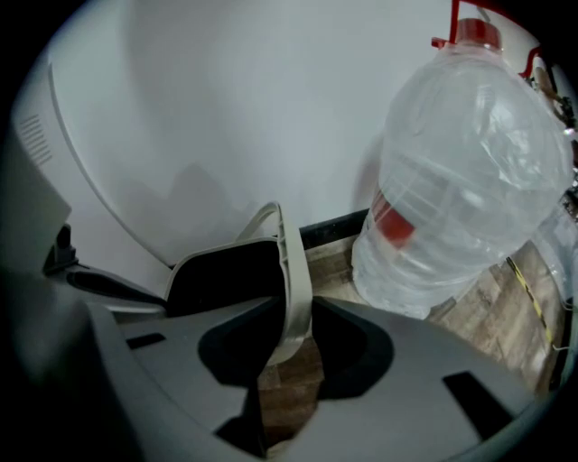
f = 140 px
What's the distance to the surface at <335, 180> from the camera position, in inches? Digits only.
11.5
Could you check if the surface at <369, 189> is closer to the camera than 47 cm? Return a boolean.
True
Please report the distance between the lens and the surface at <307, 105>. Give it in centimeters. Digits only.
17.9
